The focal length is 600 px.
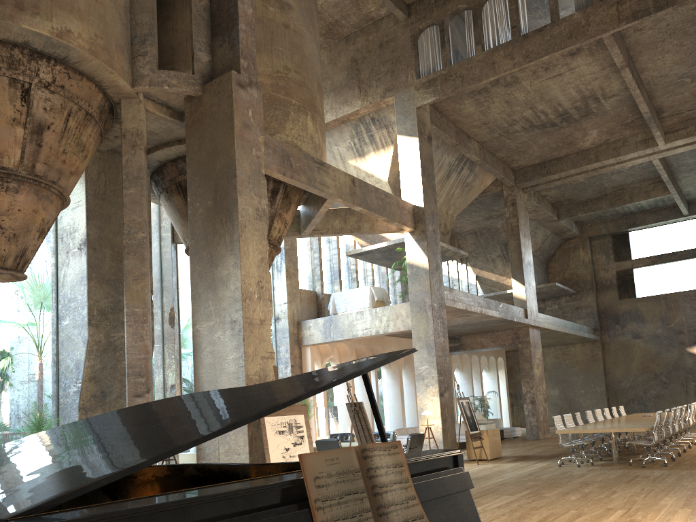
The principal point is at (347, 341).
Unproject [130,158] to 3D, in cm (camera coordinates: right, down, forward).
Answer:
(-327, -276, 899)

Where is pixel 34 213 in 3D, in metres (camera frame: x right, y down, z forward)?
(-4.46, -1.83, 8.49)

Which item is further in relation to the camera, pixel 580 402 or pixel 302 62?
pixel 580 402

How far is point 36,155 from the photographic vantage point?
27.0 feet

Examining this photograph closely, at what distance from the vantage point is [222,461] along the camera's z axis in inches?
332

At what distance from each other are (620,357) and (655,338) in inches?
67.2

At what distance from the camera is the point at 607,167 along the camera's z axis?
64.9 ft

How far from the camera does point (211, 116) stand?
898 cm

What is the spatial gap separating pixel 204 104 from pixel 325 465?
8.91 meters

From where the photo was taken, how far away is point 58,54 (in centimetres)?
791

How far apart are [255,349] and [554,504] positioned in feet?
15.1

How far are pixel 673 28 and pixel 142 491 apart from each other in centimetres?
1560

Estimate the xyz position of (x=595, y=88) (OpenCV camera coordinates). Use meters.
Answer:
(6.50, -6.64, 15.67)

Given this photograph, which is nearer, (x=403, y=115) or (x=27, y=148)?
(x=27, y=148)

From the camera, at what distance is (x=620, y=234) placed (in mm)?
27683

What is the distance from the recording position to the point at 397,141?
15.2 metres

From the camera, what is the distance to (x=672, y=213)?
26161mm

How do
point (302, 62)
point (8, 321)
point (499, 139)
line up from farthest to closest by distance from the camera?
point (8, 321) → point (499, 139) → point (302, 62)

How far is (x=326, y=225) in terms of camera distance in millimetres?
14599

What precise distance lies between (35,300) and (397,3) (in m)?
35.8

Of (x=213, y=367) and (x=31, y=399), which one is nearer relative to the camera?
(x=213, y=367)

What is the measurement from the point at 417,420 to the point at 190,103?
585 inches

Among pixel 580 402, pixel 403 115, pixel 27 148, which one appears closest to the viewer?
pixel 27 148
